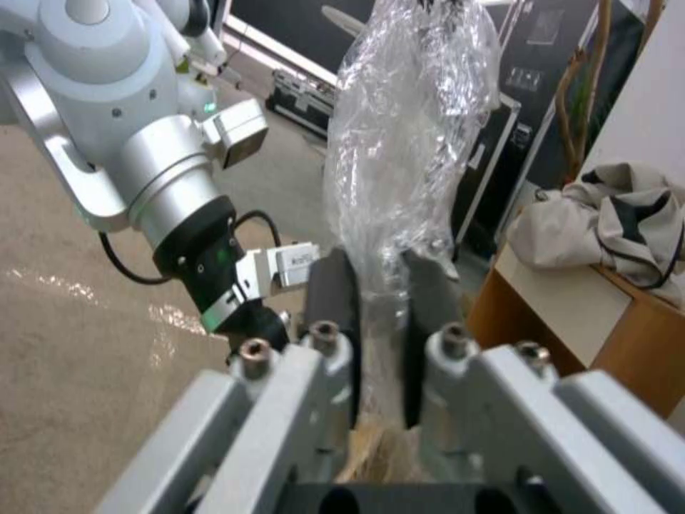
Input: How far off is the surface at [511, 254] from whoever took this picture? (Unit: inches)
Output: Maybe 40.6 in.
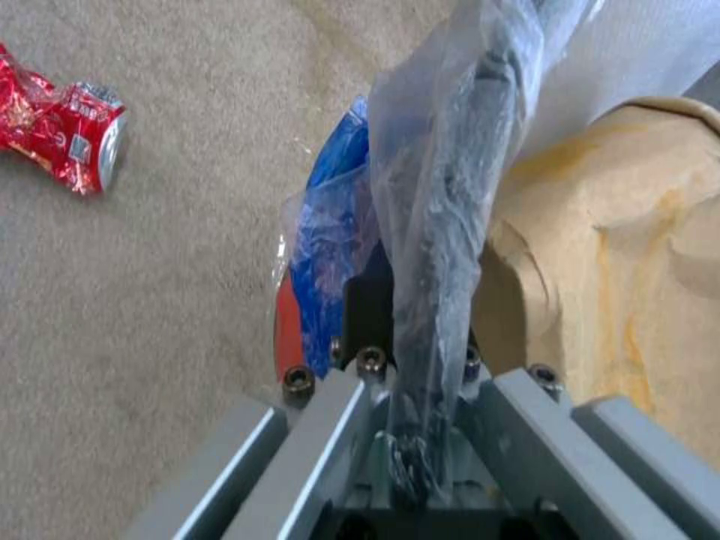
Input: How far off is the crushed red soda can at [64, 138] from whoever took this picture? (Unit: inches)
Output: Maybe 11.3 in.
